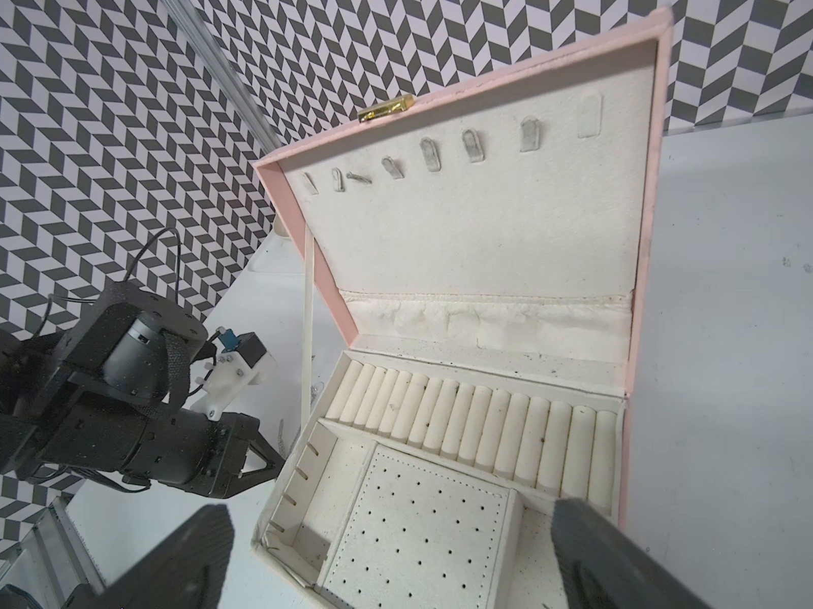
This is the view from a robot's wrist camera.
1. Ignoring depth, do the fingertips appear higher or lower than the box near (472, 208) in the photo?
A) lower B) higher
A)
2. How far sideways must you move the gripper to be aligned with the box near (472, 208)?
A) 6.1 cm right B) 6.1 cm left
A)
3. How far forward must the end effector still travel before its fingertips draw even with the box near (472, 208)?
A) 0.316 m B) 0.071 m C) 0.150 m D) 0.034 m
C)
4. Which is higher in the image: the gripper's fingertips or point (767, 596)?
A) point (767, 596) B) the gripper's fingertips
B)
